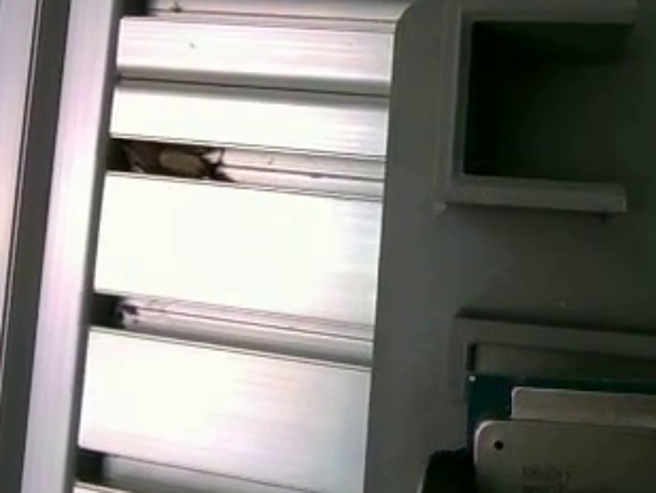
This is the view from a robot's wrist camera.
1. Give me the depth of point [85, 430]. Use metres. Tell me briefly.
0.209 meters or so.
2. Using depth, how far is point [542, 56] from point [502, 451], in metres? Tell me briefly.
approx 0.083 meters
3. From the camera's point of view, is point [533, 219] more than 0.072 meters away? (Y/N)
Y
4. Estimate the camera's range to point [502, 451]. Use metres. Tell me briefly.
About 0.128 meters from the camera.
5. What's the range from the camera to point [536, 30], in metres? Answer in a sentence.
Its depth is about 0.157 meters.
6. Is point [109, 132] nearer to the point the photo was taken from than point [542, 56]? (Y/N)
N
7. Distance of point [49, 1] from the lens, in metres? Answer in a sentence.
The camera is 0.201 meters from point [49, 1].
